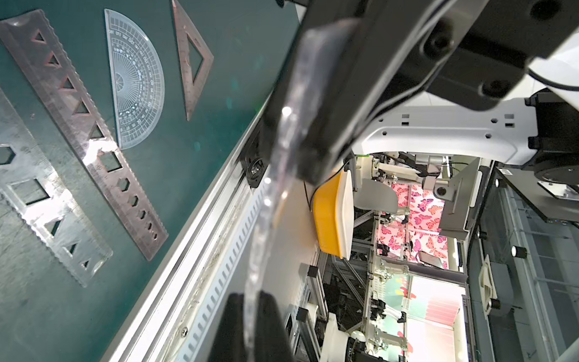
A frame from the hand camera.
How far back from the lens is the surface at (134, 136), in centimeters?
23.3 cm.

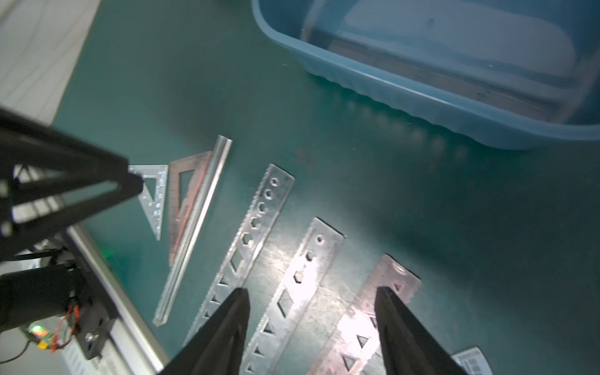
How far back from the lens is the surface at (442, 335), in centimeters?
15.2 cm.

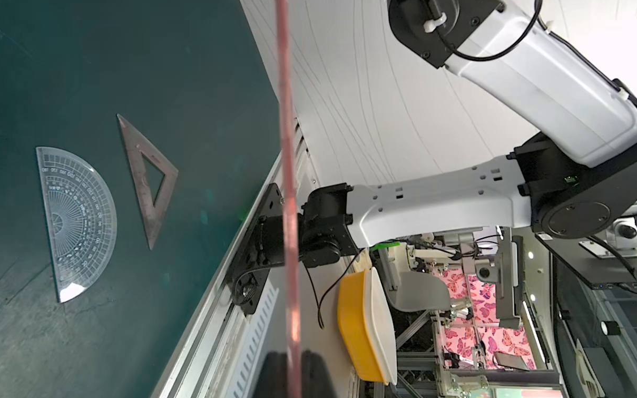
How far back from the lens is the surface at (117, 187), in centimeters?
29.8 cm.

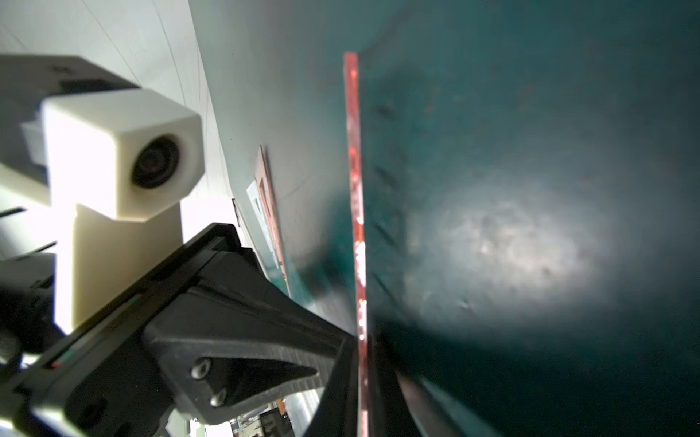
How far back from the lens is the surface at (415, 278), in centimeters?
7.2 cm.

